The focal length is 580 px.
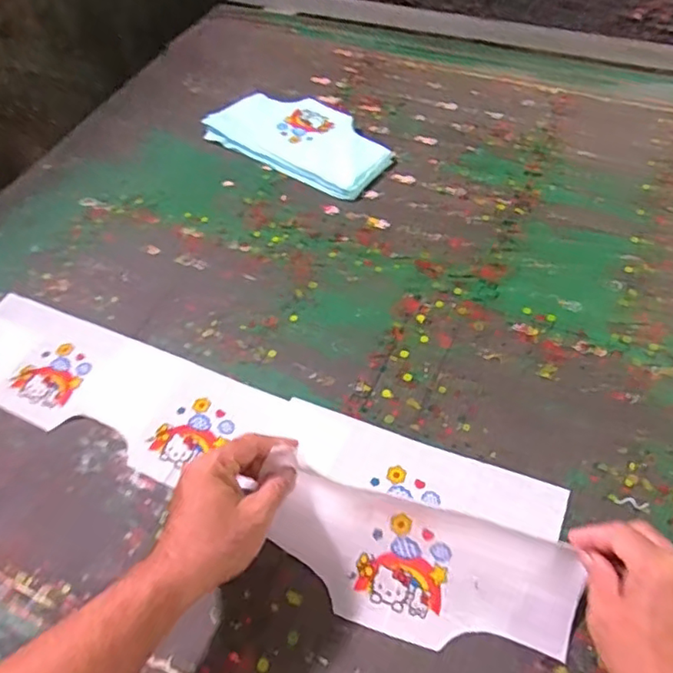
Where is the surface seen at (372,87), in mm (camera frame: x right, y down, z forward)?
(60, -418, 983)

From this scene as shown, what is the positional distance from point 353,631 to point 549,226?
548 mm

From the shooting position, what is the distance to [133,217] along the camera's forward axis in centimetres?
82.2

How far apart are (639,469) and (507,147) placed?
0.51 m

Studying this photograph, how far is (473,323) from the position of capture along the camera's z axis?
682 mm

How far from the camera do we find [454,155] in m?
0.87

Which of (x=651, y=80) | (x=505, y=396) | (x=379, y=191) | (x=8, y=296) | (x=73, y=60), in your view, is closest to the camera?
(x=505, y=396)

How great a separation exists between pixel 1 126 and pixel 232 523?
1575 millimetres

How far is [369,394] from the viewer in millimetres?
637

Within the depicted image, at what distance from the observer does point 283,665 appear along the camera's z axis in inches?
19.17

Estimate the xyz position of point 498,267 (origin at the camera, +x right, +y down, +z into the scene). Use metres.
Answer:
(0.203, -0.086, 0.734)

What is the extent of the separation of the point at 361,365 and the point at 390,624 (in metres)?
0.27

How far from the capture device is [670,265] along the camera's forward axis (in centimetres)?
71.2

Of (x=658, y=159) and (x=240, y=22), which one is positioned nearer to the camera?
(x=658, y=159)

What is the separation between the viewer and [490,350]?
0.66 metres

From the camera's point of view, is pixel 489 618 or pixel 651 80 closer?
pixel 489 618

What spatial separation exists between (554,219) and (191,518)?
595mm

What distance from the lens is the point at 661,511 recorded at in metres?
0.54

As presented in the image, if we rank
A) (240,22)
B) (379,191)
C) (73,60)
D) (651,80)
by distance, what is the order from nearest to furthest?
(379,191)
(651,80)
(240,22)
(73,60)

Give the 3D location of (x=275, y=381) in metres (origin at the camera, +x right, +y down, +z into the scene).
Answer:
(-0.068, 0.050, 0.651)

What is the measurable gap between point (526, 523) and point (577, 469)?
0.08 metres

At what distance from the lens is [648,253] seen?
28.56 inches

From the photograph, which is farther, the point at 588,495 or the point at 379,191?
the point at 379,191
